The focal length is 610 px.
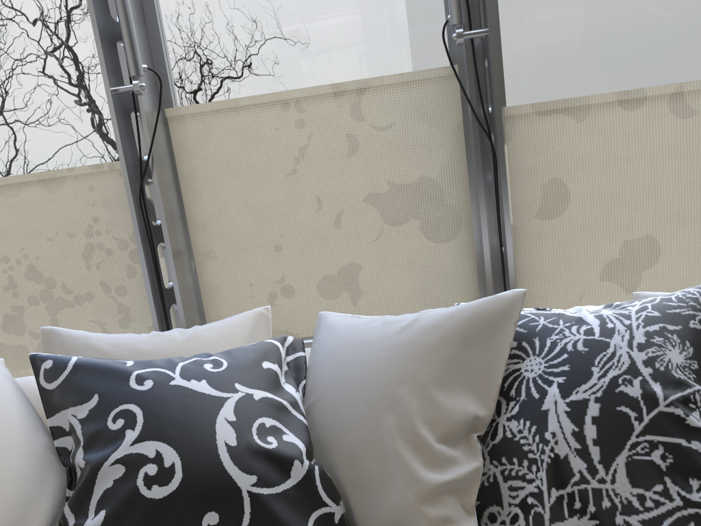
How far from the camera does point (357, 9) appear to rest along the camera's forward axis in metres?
2.59

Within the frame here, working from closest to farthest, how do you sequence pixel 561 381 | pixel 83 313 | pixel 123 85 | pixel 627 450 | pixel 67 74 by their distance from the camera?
pixel 627 450 → pixel 561 381 → pixel 123 85 → pixel 67 74 → pixel 83 313

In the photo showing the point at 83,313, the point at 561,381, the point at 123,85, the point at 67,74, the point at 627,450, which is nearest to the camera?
the point at 627,450

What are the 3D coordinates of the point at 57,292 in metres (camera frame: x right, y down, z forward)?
(-1.44, 0.14, 2.98)

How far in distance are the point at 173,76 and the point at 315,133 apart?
0.71 meters

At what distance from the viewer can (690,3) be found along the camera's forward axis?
2.43 metres

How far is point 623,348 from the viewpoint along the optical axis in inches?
44.4

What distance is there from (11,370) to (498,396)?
2.80 m

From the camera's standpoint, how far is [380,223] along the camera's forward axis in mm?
2708

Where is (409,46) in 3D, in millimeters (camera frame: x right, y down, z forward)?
(253, -927, 2596)

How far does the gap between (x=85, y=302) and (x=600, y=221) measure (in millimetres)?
2421

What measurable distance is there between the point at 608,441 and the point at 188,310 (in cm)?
213

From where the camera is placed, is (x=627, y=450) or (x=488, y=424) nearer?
(x=627, y=450)

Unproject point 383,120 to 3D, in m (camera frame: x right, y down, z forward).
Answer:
(0.14, -0.61, 2.61)

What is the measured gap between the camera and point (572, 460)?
1.06 meters

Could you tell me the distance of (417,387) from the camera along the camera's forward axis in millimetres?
1170

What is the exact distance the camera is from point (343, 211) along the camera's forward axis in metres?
2.72

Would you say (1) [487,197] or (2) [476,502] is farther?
(1) [487,197]

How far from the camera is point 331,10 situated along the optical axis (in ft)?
8.54

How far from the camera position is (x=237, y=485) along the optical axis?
1047mm

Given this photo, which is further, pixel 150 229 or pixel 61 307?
pixel 61 307

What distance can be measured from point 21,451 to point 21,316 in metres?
2.28

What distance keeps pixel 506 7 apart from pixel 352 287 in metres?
1.36
